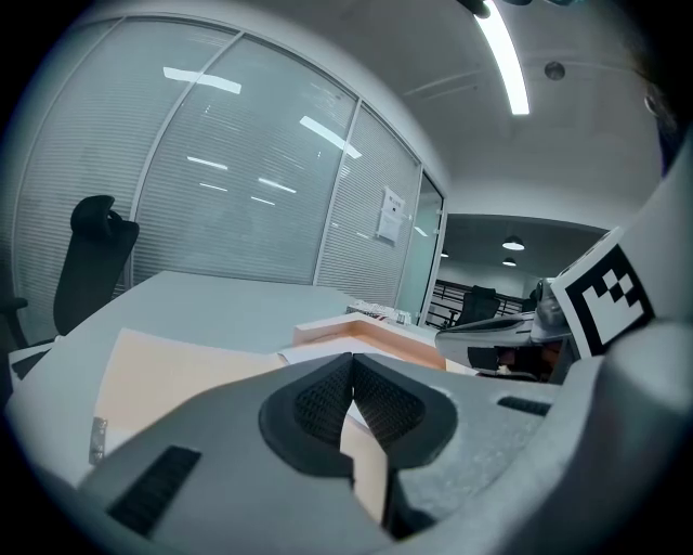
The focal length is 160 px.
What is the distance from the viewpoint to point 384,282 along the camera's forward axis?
1636mm

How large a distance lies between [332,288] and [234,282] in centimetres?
62.1

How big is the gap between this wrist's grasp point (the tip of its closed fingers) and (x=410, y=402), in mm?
54

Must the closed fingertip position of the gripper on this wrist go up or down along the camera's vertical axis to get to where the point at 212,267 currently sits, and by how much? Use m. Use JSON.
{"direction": "up", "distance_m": 0.099}

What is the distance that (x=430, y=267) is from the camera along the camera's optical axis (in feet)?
7.77

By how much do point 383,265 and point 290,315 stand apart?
1.23 m

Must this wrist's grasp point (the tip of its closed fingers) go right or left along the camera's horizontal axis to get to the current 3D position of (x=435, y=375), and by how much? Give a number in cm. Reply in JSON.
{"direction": "right", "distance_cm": 3.5}

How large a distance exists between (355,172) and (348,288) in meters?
0.93

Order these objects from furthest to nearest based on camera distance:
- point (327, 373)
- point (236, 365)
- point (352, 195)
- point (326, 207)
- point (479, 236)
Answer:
point (479, 236), point (352, 195), point (326, 207), point (236, 365), point (327, 373)

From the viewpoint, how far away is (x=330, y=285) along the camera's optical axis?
1.21m

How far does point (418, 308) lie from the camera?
2.33 meters

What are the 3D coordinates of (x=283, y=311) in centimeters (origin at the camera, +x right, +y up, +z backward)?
(-21.7, -11.7, -50.7)

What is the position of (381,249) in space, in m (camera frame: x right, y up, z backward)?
(0.304, 0.247, -1.516)

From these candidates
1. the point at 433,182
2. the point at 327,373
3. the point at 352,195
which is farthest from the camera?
the point at 433,182

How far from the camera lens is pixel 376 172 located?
1297mm

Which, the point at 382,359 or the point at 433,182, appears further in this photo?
the point at 433,182

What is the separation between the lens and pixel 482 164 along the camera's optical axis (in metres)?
2.12

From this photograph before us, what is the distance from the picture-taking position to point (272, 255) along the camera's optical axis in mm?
898

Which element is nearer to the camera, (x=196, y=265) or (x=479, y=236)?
(x=196, y=265)

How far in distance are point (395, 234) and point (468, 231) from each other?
2.48m

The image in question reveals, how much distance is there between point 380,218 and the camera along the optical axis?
142.7 centimetres

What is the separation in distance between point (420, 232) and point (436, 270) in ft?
2.51

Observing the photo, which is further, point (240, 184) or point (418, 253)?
point (418, 253)

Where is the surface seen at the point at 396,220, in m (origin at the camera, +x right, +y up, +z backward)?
(0.482, 0.565, -1.584)

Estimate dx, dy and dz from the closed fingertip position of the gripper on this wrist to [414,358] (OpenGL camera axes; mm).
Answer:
(147, -145, -244)

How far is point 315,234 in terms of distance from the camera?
3.451 ft

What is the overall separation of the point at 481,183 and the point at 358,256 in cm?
273.3
